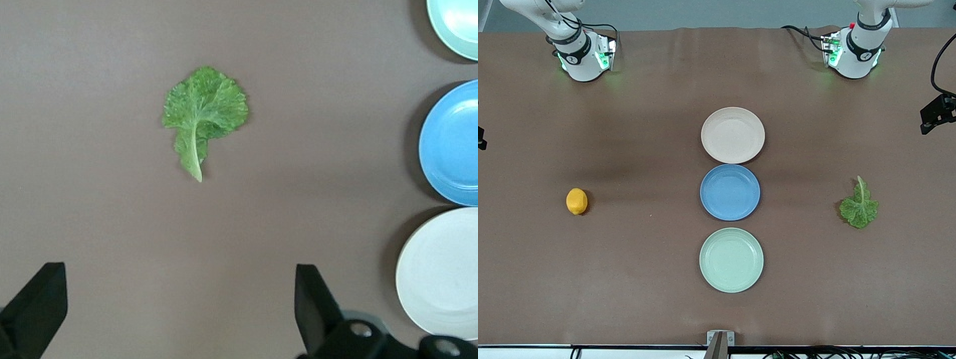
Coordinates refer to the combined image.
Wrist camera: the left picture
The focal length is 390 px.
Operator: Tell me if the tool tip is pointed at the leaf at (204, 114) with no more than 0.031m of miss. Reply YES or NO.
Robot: NO.
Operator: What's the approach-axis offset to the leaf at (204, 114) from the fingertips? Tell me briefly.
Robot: 0.435m or so.
